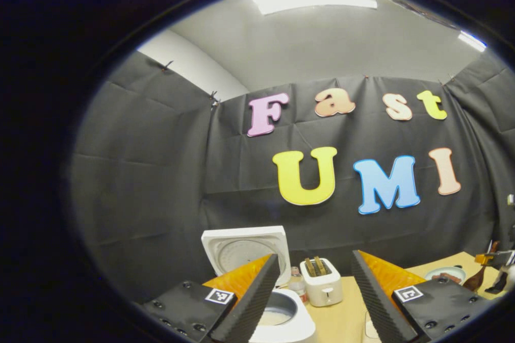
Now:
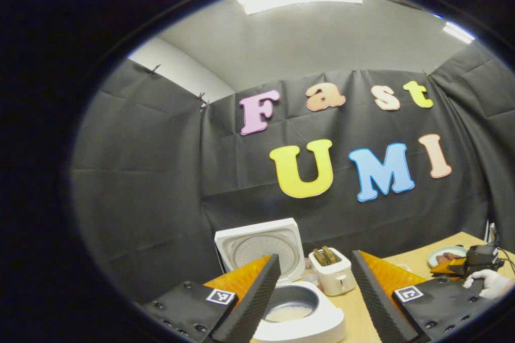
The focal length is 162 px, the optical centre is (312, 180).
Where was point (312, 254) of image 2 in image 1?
[303, 263]
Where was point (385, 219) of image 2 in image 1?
[384, 234]
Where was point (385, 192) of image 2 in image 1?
[388, 206]
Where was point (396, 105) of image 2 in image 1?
[408, 115]
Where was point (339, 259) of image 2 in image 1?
[329, 271]
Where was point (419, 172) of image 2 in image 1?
[426, 187]
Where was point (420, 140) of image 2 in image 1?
[430, 154]
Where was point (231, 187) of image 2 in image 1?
[232, 188]
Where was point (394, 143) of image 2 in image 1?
[403, 155]
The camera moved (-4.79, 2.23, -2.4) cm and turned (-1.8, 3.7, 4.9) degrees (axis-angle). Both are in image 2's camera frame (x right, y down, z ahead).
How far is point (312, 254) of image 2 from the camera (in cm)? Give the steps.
Same point in image 1: (303, 263)
Lens distortion: too large to triangulate
Depth ≈ 70.7 cm
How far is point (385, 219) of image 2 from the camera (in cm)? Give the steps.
Same point in image 1: (384, 234)
Lens distortion: too large to triangulate
Depth ≈ 85.5 cm
